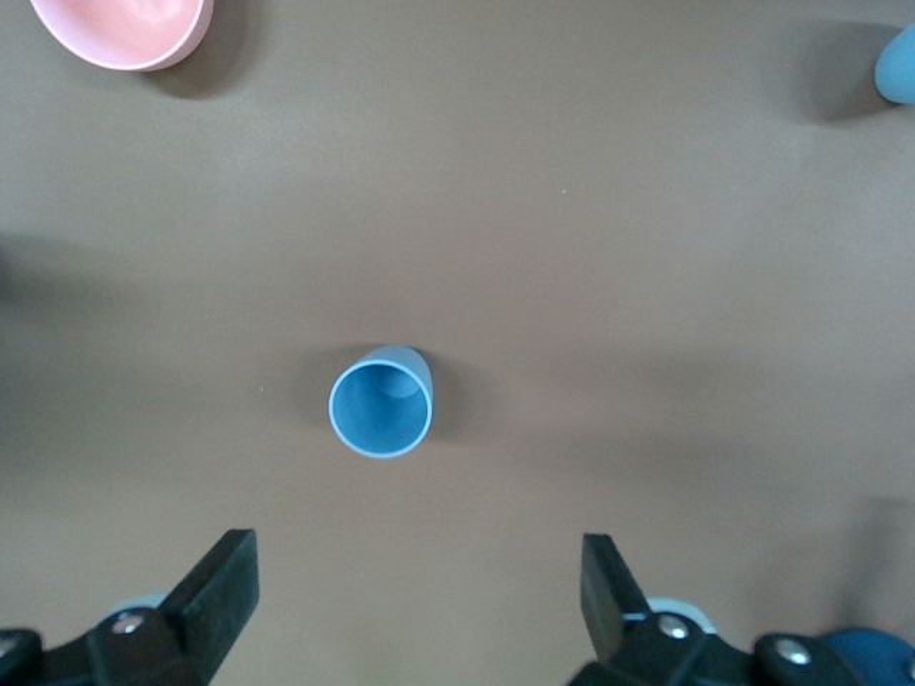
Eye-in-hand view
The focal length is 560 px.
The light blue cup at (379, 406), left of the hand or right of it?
left
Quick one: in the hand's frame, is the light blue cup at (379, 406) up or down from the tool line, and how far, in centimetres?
down by 3.6 cm
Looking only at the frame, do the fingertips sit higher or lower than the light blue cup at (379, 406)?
lower
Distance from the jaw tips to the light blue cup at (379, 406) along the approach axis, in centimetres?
34.1 cm
